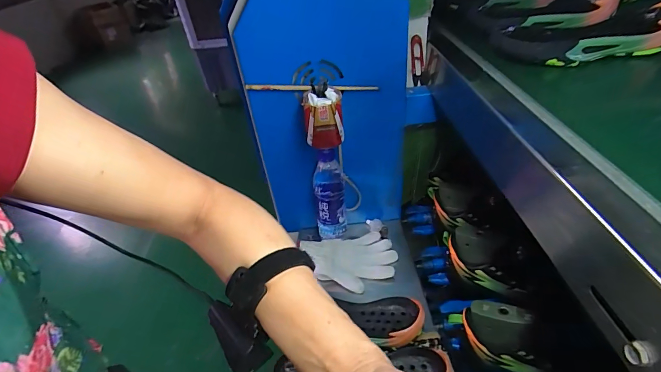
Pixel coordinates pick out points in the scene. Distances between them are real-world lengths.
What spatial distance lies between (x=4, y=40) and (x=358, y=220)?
2.242 feet

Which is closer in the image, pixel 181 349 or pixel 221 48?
pixel 181 349

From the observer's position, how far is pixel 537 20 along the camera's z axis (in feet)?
1.90

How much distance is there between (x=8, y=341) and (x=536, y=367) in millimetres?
608

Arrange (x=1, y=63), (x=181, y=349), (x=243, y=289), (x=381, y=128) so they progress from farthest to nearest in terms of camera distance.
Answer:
1. (x=181, y=349)
2. (x=381, y=128)
3. (x=243, y=289)
4. (x=1, y=63)

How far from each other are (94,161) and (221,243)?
0.12 meters

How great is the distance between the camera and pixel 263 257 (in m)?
0.31

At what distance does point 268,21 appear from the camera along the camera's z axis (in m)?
1.04

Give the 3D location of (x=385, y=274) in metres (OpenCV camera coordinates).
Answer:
(0.107, 0.172, 0.692)

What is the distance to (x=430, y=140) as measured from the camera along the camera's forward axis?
0.72 metres

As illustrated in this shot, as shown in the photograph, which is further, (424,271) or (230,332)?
(424,271)

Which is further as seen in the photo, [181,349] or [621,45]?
[181,349]

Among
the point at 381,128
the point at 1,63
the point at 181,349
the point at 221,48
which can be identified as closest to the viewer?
the point at 1,63

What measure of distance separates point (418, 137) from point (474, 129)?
104 mm

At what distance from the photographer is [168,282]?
4.458 ft

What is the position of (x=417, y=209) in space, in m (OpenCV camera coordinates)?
(0.214, 0.059, 0.880)

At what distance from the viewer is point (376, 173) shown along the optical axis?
2.528ft

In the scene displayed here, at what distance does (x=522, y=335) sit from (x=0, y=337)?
22.89 inches

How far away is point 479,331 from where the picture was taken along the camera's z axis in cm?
54.4

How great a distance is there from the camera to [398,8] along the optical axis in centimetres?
61.5

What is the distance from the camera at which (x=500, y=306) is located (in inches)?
21.02

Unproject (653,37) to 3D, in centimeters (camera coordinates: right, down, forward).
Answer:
(43.5, -20.0, 48.1)
